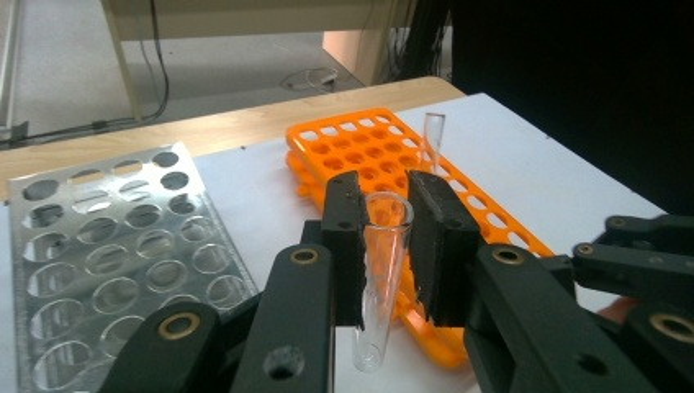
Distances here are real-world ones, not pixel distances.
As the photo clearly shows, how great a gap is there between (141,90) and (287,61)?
2.740ft

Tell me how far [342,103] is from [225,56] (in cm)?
179.2

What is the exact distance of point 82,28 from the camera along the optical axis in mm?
2072

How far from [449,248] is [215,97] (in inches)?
71.11

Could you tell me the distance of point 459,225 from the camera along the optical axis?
3.13 inches

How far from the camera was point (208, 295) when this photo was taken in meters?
0.177

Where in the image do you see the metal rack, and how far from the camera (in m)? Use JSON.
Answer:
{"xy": [105, 246], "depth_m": 0.188}

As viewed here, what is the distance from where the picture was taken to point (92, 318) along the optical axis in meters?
0.161

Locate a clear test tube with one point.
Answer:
(380,277)

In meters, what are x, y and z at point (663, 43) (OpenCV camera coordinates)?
(0.719, -0.343, 0.796)

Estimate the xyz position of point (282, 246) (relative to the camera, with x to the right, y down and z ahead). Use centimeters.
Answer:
(-5.2, 4.2, 29.6)

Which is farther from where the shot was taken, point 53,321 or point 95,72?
point 95,72

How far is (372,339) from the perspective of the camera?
0.124 meters

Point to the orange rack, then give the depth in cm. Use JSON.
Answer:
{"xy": [360, 151], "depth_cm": 32.5}

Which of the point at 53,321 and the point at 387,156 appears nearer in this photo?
the point at 53,321

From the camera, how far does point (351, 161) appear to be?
32.4cm

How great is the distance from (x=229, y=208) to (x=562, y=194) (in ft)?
1.198

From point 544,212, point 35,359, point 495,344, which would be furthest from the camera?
point 544,212

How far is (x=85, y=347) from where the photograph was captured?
0.152m

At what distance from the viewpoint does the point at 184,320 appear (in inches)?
2.39
